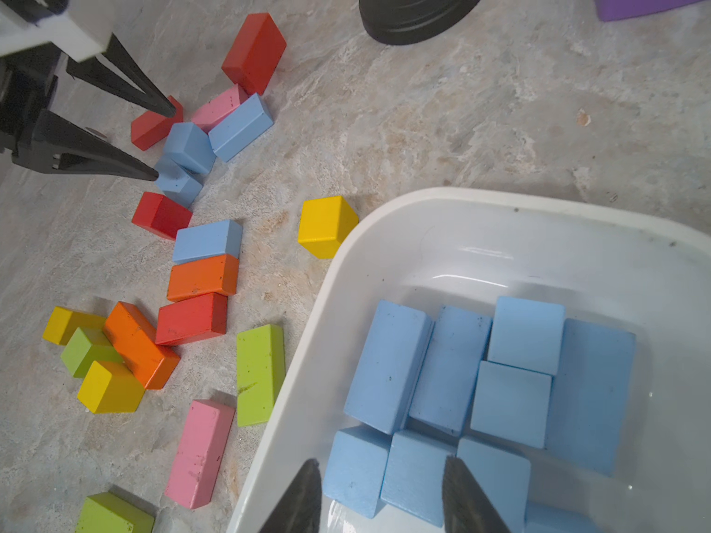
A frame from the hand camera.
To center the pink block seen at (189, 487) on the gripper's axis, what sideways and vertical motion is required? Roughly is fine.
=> left 132 mm, down 116 mm
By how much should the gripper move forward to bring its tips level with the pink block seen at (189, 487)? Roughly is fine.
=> 72 mm
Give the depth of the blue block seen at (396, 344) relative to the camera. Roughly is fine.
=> 166 mm
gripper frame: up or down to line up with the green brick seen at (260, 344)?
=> down
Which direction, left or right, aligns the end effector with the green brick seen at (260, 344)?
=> left
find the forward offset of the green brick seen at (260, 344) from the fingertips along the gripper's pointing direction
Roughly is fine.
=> 120 mm
